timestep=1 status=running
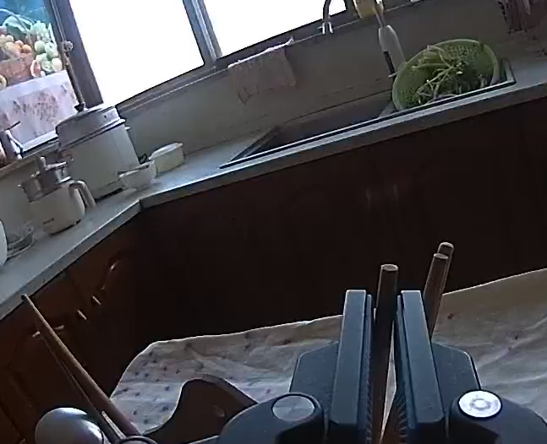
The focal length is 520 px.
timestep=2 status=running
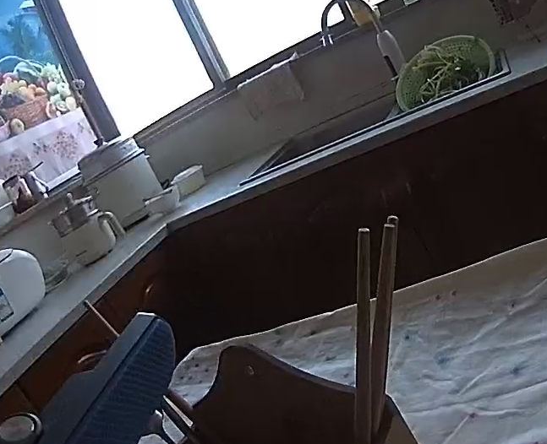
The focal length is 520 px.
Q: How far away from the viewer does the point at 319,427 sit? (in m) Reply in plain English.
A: Its depth is about 0.26 m.
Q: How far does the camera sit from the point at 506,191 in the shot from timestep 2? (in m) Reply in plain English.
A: Roughly 1.16 m from the viewpoint.
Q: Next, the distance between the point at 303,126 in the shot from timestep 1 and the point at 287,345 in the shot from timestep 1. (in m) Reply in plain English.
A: Estimated: 1.21 m.
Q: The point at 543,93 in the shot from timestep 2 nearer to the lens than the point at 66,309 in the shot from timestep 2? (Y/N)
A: Y
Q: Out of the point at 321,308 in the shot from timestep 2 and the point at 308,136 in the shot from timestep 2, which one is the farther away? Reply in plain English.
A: the point at 308,136 in the shot from timestep 2
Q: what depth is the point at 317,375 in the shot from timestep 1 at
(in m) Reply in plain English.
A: It's 0.10 m away.
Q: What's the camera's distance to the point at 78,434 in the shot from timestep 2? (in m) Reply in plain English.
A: Approximately 0.08 m.
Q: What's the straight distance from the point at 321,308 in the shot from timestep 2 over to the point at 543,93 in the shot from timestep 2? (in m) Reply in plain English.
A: Somewhere around 0.86 m.
